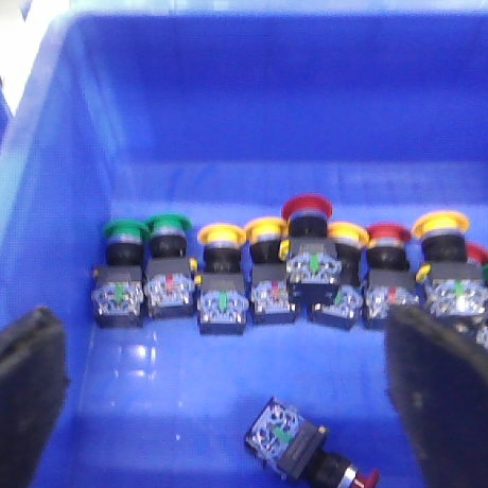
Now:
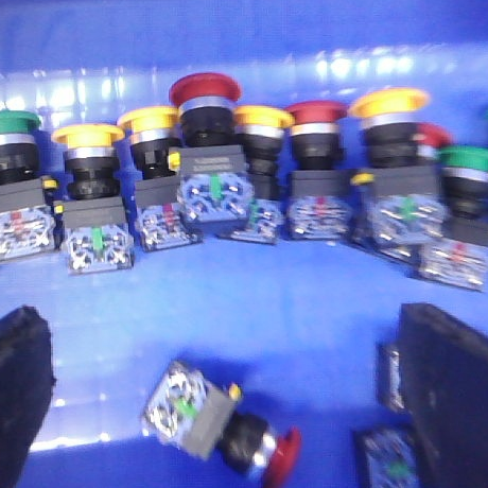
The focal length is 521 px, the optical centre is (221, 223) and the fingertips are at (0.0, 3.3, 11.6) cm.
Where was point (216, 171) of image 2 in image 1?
[315, 252]
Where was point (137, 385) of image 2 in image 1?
[240, 426]
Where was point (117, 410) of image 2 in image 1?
[223, 444]
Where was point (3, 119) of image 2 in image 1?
[168, 218]
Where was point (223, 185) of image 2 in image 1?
[319, 262]
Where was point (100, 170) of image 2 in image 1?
[229, 256]
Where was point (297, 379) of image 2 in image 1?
[374, 440]
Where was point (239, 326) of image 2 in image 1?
[324, 390]
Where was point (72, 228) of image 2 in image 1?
[206, 290]
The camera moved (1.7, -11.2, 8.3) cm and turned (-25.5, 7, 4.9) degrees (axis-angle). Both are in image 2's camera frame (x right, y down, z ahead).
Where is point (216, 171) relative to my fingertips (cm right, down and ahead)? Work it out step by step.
Same point in image 1: (315, 252)
Lens distortion: small
Without the rotation = (315, 252) rotated by (25.5, -7, -4.9) degrees = (246, 4)
Disparity in y = 4 − 171 = -167 px
Pixels from centre = 4 − 223 = -219 px
Depth = (focal length × move down − pixels from centre × move ahead) ÷ disparity = (521 × (-11.2) − (-219) × 8.3) ÷ (-167) = (-5835.2 − (-1817.7)) ÷ (-167) = -4017.5 ÷ (-167) = 24.1 cm
Right of the camera = (x − centre x) × depth ÷ focal length = (216 − 221) × 24.1 ÷ 521 = -0.2 cm
Down from the camera = (y − centre y) × depth ÷ focal length = (171 − 223) × 24.1 ÷ 521 = -2.4 cm
Offset = (right, down, depth) − fingertips = (-0.2, -2.4, 24.1) − (0.0, 3.3, 11.6) = (-0.2, -5.7, 12.5) cm
Would the fingertips close on that exact spot? no
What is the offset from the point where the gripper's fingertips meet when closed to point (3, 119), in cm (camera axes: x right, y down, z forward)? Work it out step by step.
Same point in image 1: (168, 218)
Lens distortion: small
Without the rotation = (168, 218) rotated by (25.5, -7, -4.9) degrees = (81, -26)
Disparity in y = -26 − 119 = -145 px
Pixels from centre = -26 − 223 = -249 px
Depth = (focal length × move down − pixels from centre × move ahead) ÷ disparity = (521 × (-11.2) − (-249) × 8.3) ÷ (-145) = (-5835.2 − (-2066.7)) ÷ (-145) = -3768.5 ÷ (-145) = 26.0 cm
Right of the camera ≈ -10.7 cm
Down from the camera ≈ -5.2 cm
Offset = (right, down, depth) − fingertips = (-10.7, -5.2, 26.0) − (0.0, 3.3, 11.6) = (-10.7, -8.5, 14.4) cm
Would the fingertips close on that exact spot? no
